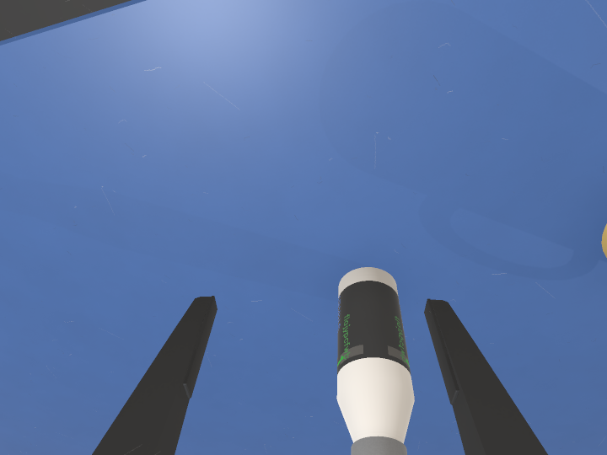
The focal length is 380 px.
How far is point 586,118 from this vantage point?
21.2cm

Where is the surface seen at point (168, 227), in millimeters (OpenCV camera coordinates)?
(-103, 0, 285)

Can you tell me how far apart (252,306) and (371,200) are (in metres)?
0.146

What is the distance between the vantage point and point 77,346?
0.390 meters

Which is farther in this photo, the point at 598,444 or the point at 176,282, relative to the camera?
the point at 598,444

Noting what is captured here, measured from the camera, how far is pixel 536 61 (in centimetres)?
19.8

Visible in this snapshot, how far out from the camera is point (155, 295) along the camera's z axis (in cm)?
33.2

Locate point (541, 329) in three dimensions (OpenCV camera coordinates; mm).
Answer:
(200, 86, 316)

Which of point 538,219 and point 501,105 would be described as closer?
point 501,105

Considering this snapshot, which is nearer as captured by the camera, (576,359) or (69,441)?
(576,359)

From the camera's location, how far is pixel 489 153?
0.753 ft

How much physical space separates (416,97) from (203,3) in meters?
0.125

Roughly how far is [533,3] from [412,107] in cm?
7.1

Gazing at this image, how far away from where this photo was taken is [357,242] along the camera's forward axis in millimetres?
278

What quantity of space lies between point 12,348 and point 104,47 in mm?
360

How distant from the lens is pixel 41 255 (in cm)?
31.5

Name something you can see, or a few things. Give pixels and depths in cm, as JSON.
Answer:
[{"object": "bottle", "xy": [373, 363], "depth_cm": 22.4}]

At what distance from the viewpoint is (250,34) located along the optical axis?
0.202 meters
